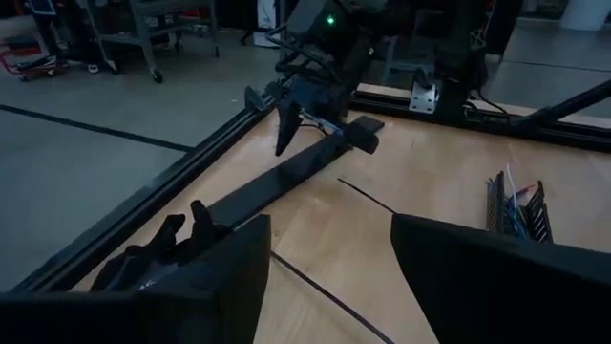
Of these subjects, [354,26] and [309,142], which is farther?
[309,142]

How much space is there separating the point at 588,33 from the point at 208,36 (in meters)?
5.98

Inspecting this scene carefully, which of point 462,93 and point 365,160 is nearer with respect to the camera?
point 365,160

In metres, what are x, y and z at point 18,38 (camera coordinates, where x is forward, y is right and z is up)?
(3.168, -2.985, 1.401)

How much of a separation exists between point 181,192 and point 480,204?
16.49 inches

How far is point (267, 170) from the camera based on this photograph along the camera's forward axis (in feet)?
1.58

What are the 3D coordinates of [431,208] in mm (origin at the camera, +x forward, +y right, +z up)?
(421, 170, -47)

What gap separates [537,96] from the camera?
280.7cm

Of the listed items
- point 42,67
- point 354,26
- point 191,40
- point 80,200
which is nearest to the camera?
point 354,26

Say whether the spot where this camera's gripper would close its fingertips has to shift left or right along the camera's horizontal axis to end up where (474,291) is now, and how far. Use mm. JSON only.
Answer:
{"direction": "right", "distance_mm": 25}

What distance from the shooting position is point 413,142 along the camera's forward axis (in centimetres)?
56.7

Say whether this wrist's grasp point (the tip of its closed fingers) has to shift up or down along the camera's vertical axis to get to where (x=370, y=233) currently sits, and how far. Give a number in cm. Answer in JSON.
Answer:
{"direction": "down", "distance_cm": 5.3}

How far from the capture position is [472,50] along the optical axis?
55.1 cm

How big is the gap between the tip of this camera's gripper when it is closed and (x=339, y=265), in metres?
0.24

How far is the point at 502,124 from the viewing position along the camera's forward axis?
0.59 meters

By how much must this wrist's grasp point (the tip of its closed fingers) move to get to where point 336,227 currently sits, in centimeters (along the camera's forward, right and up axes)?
(27.4, 2.6, -4.7)

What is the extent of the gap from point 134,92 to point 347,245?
3059mm

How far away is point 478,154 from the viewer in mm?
542

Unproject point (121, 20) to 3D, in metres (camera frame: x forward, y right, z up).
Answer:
(3.167, -1.926, 1.593)

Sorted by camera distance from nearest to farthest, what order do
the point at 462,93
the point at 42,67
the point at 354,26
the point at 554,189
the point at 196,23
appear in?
the point at 354,26 → the point at 554,189 → the point at 462,93 → the point at 42,67 → the point at 196,23

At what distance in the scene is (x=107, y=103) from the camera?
2597 millimetres

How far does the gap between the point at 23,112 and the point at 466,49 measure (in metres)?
3.15

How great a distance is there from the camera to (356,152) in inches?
20.94

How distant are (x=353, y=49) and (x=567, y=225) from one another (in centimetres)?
36.6

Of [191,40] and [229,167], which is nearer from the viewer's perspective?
[229,167]

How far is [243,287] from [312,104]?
36.3 cm

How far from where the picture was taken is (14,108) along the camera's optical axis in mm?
2475
